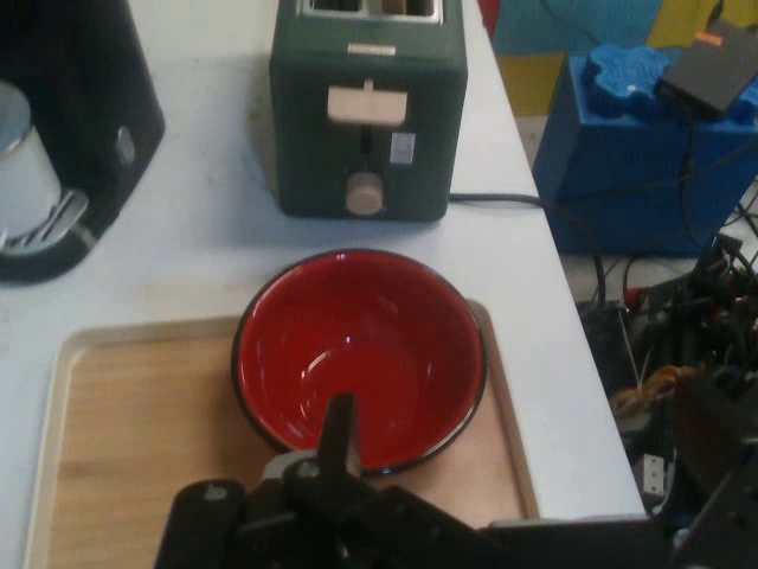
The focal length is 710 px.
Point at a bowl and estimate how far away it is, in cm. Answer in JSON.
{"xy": [367, 325], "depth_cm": 49.0}
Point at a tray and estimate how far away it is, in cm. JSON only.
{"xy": [146, 420], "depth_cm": 46.5}
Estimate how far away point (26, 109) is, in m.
0.48
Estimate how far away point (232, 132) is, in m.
0.63
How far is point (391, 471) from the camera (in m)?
0.40
